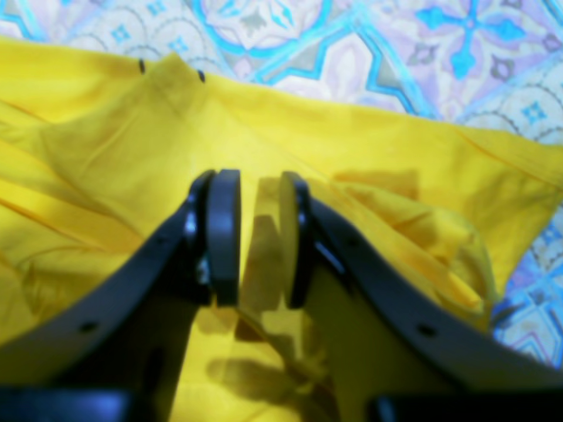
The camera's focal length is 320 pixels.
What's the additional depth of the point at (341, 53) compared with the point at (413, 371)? The extra depth of the point at (341, 53) over the point at (413, 371) is 134 millimeters.
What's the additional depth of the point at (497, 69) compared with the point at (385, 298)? The extra depth of the point at (497, 69) over the point at (385, 298) is 121 millimeters.
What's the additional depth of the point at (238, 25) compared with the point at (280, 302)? The extra depth of the point at (238, 25) over the point at (280, 302) is 31 millimeters.
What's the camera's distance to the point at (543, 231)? The point at (543, 231) has a depth from the camera of 179 millimeters.
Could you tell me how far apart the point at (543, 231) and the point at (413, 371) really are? Measured in 3D, the distance from the point at (543, 231) to the point at (413, 371) is 171 millimeters.
